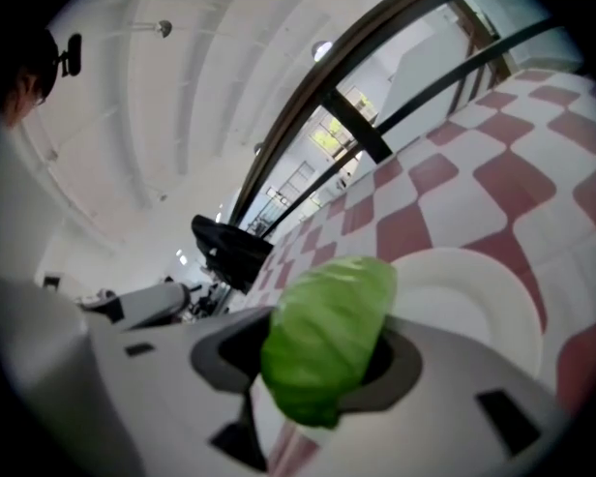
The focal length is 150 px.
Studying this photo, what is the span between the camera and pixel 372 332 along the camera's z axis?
0.213 ft

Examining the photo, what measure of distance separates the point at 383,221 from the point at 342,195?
0.200m

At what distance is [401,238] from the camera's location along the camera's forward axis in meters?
0.144

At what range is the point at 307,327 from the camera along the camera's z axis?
69mm

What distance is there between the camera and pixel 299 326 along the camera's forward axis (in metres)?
0.070

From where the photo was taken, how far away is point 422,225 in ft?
0.414

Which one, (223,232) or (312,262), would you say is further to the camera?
(223,232)

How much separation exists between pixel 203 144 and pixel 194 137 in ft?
1.673

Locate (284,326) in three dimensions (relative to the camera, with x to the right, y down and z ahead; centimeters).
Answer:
(-0.7, 4.8, 7.3)

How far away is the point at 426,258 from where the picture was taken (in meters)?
0.098

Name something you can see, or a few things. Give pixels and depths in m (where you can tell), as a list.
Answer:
- vegetable (323, 337): 0.065 m
- dish (474, 293)

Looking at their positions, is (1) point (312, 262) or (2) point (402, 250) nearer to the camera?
(2) point (402, 250)

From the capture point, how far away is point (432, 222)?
11.8 cm

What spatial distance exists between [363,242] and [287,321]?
0.161 meters

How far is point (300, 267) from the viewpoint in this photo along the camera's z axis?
1.027 feet

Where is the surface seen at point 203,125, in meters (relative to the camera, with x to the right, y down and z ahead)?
(-2.389, -2.819, 2.729)

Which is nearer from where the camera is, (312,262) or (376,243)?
(376,243)

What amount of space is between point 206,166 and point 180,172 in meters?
0.832
